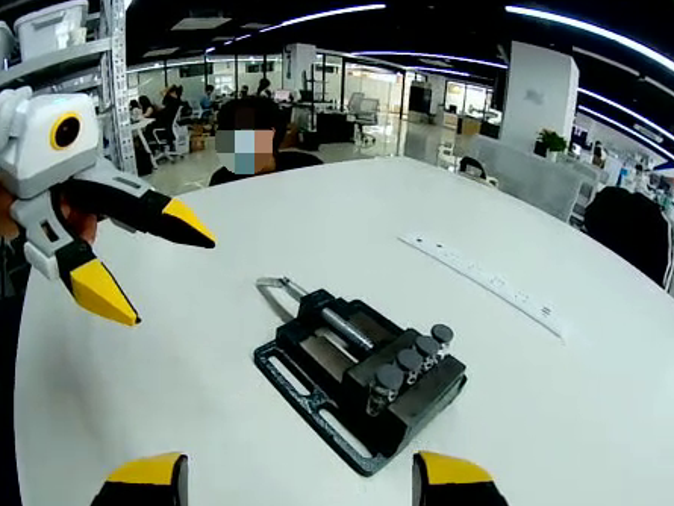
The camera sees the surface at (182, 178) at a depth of 3.21 m.
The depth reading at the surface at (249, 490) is 0.16 m.
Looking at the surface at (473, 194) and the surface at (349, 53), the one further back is the surface at (349, 53).
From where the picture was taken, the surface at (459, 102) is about 5.17 m away.
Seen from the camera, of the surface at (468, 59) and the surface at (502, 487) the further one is the surface at (468, 59).
